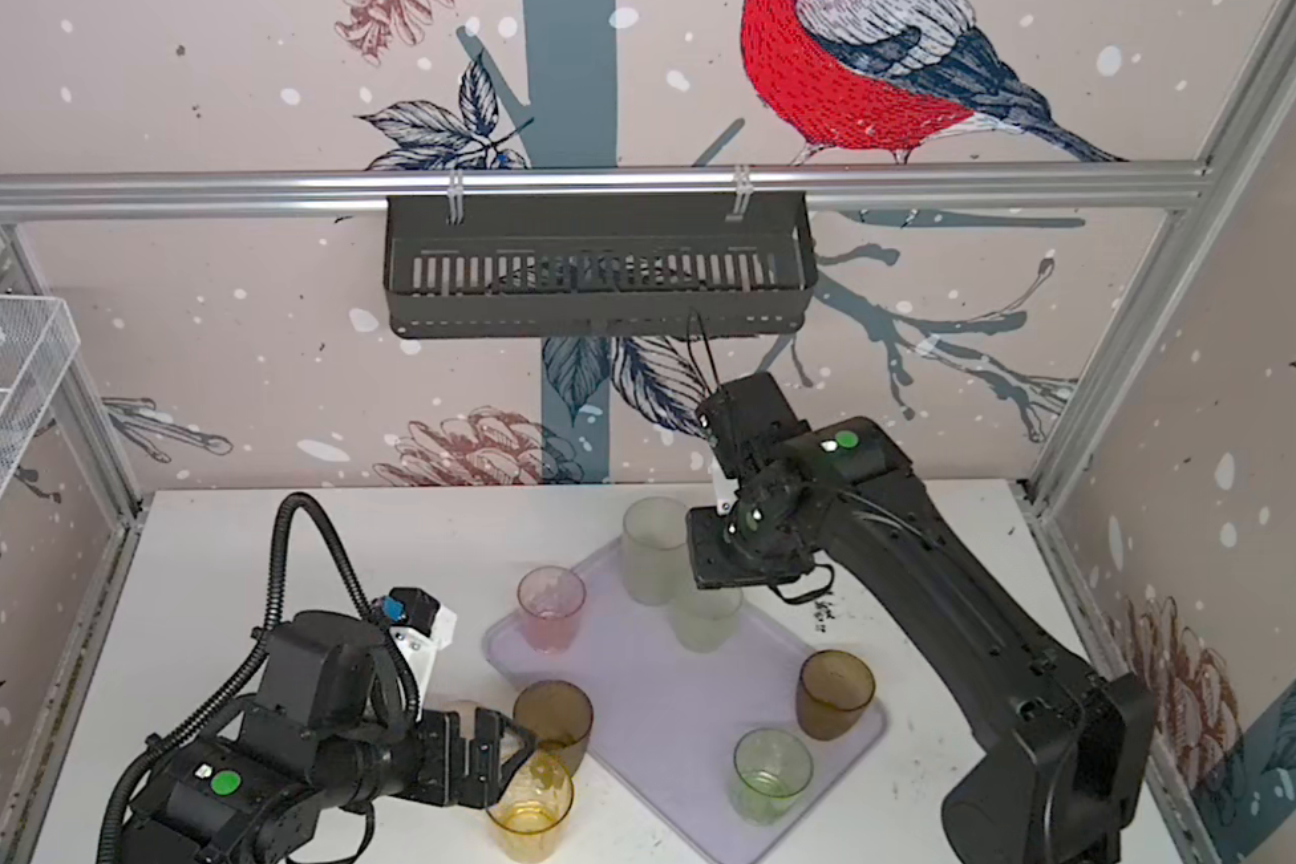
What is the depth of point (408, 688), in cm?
63.3
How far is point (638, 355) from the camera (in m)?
1.13
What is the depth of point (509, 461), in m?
1.24
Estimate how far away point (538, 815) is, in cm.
93.5
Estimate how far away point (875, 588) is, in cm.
63.1
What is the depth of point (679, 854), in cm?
92.4
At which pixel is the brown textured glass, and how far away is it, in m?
(835, 686), 0.996 m
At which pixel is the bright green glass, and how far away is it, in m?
(770, 773), 0.963 m
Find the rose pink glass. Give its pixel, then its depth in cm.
(549, 599), 108.2 cm
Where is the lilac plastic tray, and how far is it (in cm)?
(667, 705), 100.5 cm
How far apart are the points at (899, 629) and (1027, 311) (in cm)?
64.8
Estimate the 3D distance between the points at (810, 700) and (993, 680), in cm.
40.4
